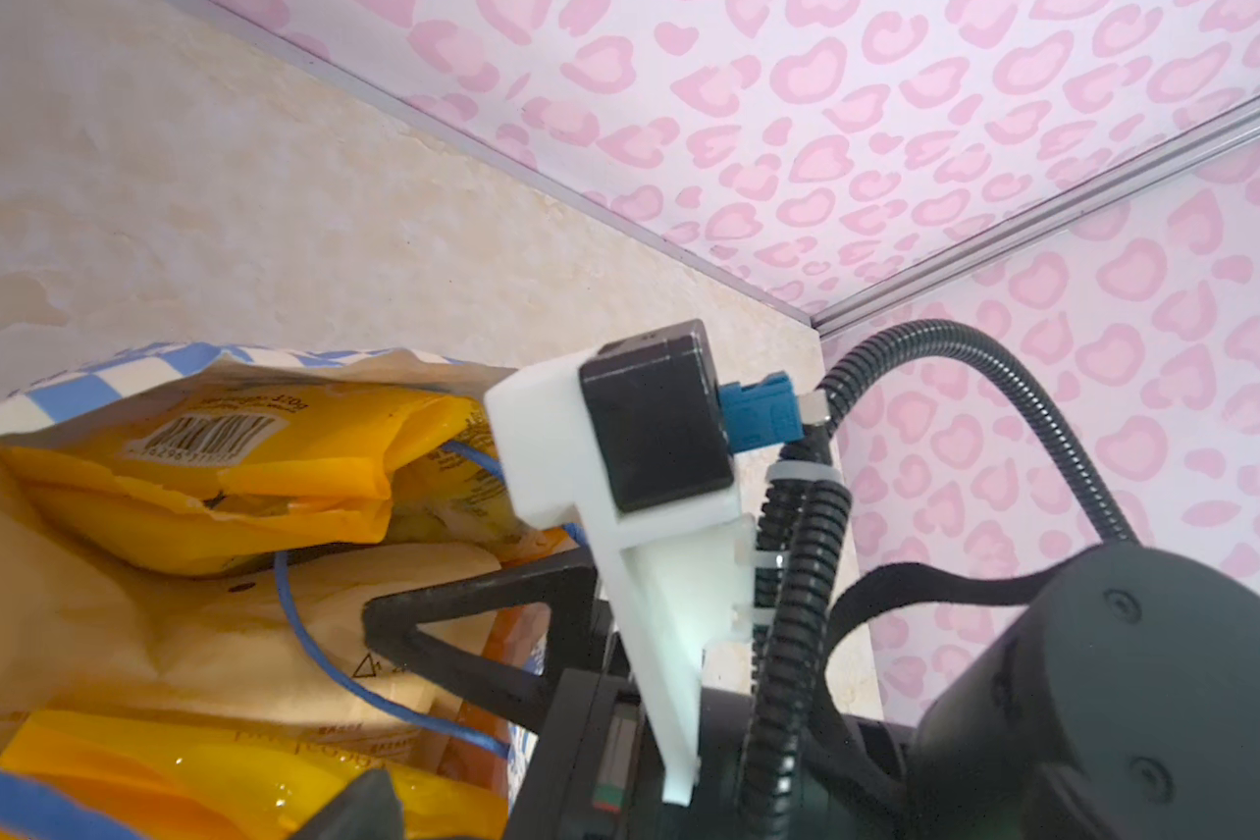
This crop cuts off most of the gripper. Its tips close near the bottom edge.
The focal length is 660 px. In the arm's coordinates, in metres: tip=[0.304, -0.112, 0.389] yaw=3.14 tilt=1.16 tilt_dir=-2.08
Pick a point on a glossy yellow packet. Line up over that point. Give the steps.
Glossy yellow packet: pixel (214, 790)
Going straight down, the gripper lands at: (532, 806)
Offset right in the image ≈ -0.021 m
Offset up in the image ≈ 0.003 m
Image right, in the arm's axes = (cos(yaw), sin(yaw)) = (cos(3.14), sin(3.14)) = (-1.000, 0.002)
Image up, in the arm's axes = (-sin(yaw), cos(yaw)) = (-0.002, -1.000)
Move = offset right × image right + offset up × image up = -0.021 × (-1.000, 0.002) + 0.003 × (-0.002, -1.000) = (0.021, -0.003) m
Goal = tip + move = (0.304, -0.112) + (0.021, -0.003) = (0.325, -0.115) m
Distance to move = √(0.021² + (-0.003)²) = 0.021 m
Lined up before moving (within 0.02 m)? 0.021 ≥ 0.02, so no
